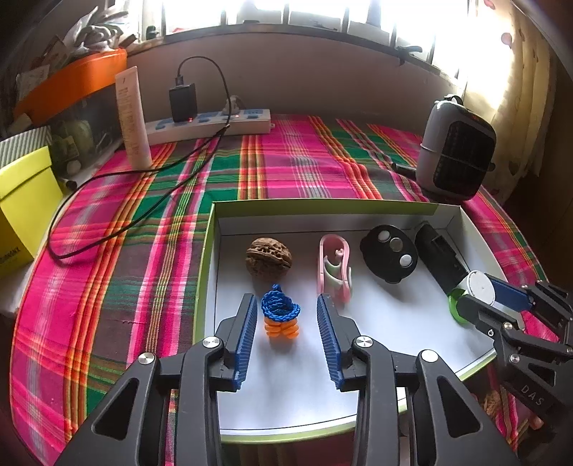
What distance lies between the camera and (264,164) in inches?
10.16

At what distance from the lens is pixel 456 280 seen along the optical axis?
0.460ft

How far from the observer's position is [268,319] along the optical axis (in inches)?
4.80

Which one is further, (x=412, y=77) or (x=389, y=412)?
(x=412, y=77)

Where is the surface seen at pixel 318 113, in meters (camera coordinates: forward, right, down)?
(0.465, 0.079, -0.314)

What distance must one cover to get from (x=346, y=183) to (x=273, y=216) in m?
0.122

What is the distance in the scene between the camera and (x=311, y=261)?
0.166 m

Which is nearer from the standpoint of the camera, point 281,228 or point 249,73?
point 281,228

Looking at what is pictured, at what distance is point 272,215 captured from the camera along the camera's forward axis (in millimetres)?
167

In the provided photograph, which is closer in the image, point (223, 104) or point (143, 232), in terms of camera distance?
point (143, 232)

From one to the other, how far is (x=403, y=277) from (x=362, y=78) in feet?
1.667

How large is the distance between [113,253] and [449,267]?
29.5 cm

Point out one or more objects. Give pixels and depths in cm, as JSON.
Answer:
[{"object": "white tray", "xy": [289, 385], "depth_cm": 10.7}]

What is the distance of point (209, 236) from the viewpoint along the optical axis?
5.37 inches

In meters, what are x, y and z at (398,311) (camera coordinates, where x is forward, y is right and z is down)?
(0.141, 0.082, 0.050)

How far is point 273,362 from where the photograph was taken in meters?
0.116

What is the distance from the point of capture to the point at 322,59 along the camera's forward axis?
369 mm

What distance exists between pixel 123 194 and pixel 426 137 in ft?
1.261
